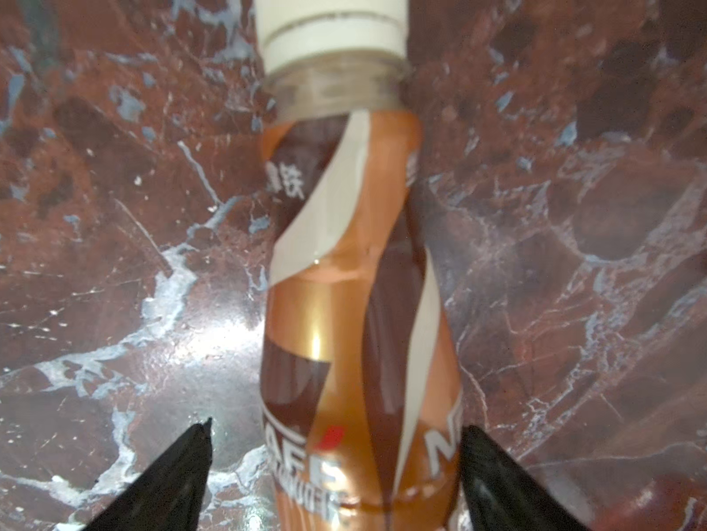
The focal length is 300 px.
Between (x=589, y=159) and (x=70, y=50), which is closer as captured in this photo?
(x=70, y=50)

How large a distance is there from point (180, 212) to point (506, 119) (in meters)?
0.106

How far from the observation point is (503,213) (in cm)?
10.5

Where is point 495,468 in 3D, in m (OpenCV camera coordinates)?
(0.036, 0.048, 0.078)

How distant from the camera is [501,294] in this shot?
0.118m

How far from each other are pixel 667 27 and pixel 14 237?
207 mm

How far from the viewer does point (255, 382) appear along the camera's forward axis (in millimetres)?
125

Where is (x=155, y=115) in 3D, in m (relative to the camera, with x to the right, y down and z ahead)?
(-0.058, -0.041, 0.083)

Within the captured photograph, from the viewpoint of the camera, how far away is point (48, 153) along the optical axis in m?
0.084

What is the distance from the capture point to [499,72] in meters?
0.088

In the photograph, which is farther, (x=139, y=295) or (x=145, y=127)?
(x=139, y=295)

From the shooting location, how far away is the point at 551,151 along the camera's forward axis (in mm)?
99

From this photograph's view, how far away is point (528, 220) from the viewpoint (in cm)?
10.7

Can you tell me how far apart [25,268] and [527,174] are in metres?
0.174

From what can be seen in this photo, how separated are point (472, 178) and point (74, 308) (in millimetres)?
149

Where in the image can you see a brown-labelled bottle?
(349, 298)

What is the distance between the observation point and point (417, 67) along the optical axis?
0.281ft
